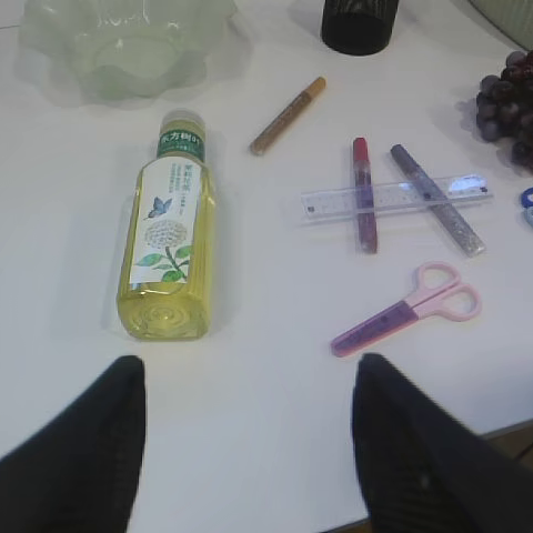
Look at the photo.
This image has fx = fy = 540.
Is the bottle at (168, 239) on the left or right of the gripper as seen in the photo?
Left
How much farther forward along the tool axis is the bottle at (168, 239) than the fingertips (millimetres)?
245 mm
